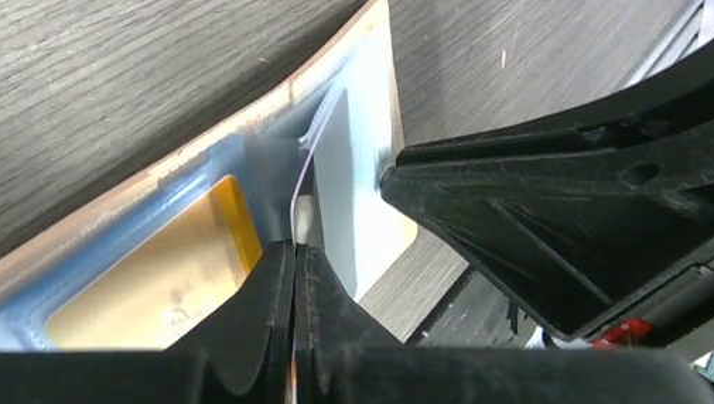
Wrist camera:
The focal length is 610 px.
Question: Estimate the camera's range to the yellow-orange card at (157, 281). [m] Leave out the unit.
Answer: 0.148

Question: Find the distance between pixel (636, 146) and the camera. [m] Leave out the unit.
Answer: 0.179

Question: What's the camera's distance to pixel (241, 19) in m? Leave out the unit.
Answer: 0.153

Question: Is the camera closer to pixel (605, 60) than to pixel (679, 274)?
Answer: No.

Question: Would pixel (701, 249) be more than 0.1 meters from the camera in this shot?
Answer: Yes.

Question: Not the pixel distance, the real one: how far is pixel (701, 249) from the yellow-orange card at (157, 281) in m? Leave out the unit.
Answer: 0.144

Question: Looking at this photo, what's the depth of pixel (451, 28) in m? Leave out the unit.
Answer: 0.240

